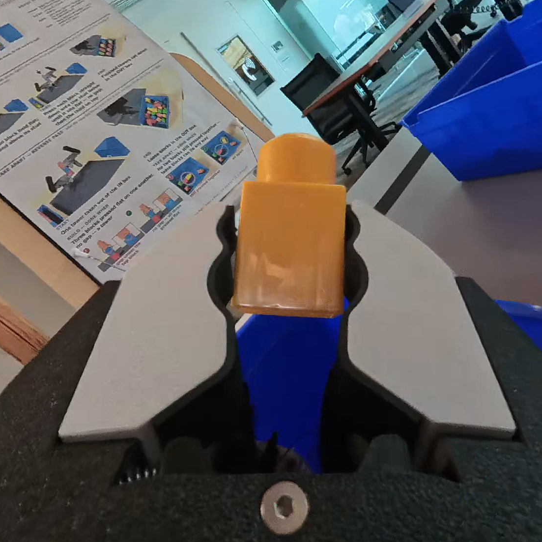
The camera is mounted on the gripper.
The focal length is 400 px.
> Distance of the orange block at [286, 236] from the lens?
0.113 m
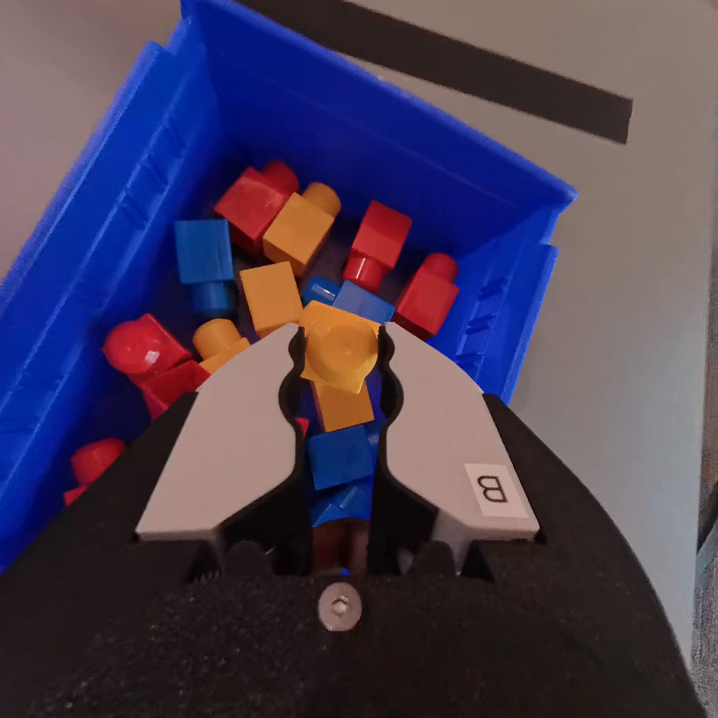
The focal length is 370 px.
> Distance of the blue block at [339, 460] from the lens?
0.222 m
